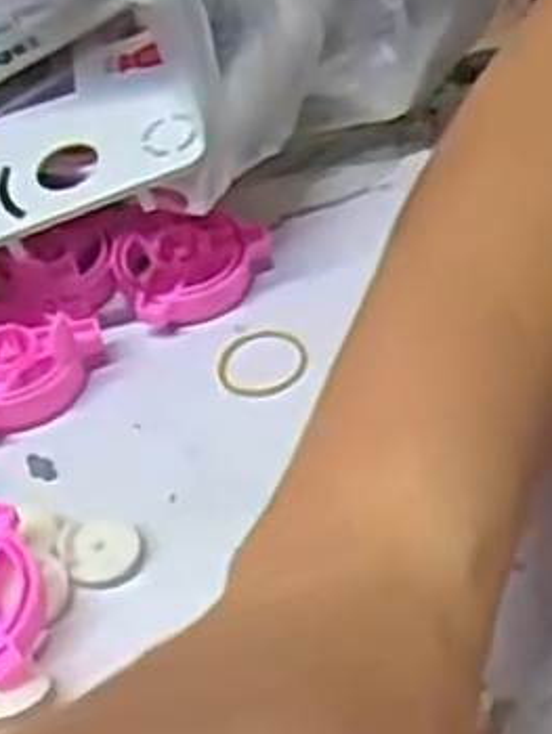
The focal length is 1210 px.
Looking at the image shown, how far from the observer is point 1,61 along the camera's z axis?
1.395ft

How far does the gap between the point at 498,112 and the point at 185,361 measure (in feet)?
0.52

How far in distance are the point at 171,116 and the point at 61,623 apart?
165mm

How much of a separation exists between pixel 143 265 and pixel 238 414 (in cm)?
8.4

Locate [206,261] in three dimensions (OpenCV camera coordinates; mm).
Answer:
(-24, -37, 436)

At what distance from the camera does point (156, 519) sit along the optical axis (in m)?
0.37

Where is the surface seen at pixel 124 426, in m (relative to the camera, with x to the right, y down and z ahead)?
(-0.049, 0.020, 0.398)

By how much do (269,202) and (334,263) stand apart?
0.134ft

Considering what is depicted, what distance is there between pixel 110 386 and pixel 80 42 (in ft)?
0.38

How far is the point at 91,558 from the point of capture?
1.153 feet

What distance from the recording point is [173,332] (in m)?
0.43

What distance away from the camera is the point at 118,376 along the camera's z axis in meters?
0.42

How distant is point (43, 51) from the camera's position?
1.403ft

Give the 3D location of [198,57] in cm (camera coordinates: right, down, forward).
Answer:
(-2.4, -9.7, 39.8)

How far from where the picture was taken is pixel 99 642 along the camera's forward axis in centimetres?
33.8

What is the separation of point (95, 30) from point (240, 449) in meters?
0.15

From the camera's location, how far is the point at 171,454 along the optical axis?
0.39 metres

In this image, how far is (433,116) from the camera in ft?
1.62
